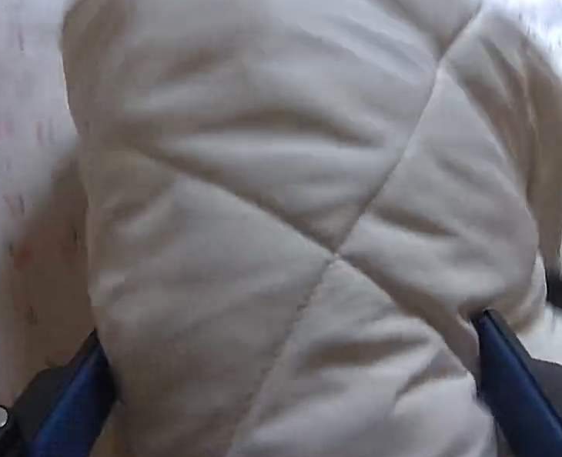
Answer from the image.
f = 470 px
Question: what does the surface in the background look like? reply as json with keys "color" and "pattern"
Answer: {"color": "whitish", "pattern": "small faint reddish marks"}

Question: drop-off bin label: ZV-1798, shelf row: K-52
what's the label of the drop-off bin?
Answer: the drop-off bin label is ZV-1798.

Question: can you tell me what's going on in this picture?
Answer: a gripper with dark blue fingers is around a puffy, cream-colored quilted fabric item, with a pale patterned surface behind it.

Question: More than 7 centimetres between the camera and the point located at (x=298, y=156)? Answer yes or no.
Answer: Yes.

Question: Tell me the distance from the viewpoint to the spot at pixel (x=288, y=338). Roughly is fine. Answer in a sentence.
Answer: The camera sees the spot at pixel (x=288, y=338) at a depth of 9 centimetres.

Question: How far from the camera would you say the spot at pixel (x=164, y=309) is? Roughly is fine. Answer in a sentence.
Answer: The estimated depth of the spot at pixel (x=164, y=309) from the camera is 9 centimetres.

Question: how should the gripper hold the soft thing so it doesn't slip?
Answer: squeeze gently but firmly, gathering the folds

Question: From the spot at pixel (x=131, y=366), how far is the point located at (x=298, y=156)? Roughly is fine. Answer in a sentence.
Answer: The estimated distance from the point located at (x=298, y=156) to the spot at pixel (x=131, y=366) is 6 centimetres.

